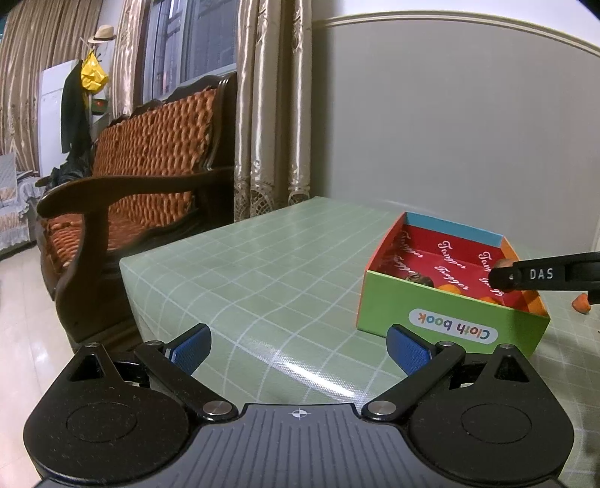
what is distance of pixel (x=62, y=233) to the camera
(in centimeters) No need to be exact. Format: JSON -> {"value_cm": 74}
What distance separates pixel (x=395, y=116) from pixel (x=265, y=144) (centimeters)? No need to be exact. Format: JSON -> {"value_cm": 34}
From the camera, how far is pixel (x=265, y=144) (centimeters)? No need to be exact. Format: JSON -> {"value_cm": 69}
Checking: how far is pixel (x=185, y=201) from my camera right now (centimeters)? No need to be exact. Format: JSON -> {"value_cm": 82}
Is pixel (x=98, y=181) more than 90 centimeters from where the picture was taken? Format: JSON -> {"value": false}
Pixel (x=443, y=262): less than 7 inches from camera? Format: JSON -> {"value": false}
